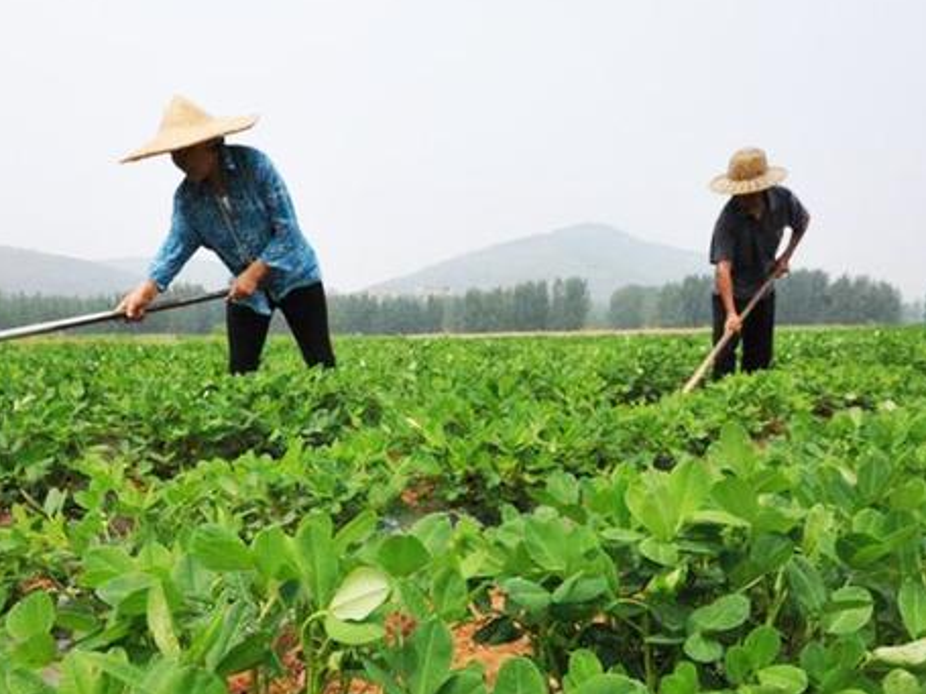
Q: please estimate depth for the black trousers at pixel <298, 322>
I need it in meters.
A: 3.27 m from the camera.
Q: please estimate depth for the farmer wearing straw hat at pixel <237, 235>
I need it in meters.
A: 3.08 m from the camera.
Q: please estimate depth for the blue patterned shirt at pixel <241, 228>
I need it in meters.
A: 3.08 m from the camera.
